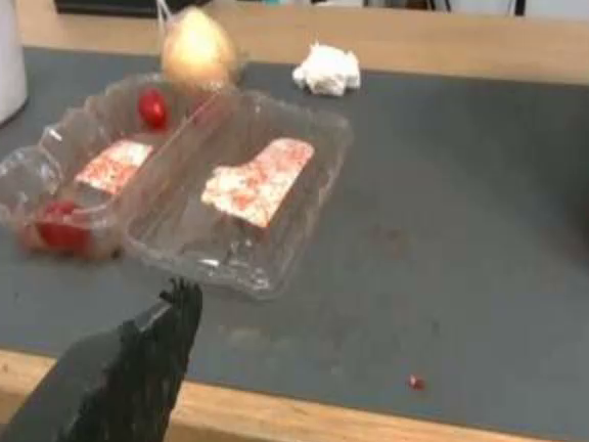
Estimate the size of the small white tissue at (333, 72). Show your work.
Actual span: about 6.3 cm
Endpoints: (301, 64), (360, 79)
Span in pixels = sqrt((360 - 301)^2 + (79 - 64)^2) = 61 px
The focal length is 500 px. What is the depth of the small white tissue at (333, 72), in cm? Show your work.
Depth = focal length * actual span / span in pixels = 500 * 6.3 / 61 = 51.6 cm
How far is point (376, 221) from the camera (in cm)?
35.6
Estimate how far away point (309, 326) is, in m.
0.283
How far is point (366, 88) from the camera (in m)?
0.532
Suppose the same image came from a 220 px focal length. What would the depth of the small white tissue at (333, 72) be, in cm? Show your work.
Depth = focal length * actual span / span in pixels = 220 * 6.3 / 61 = 22.7 cm
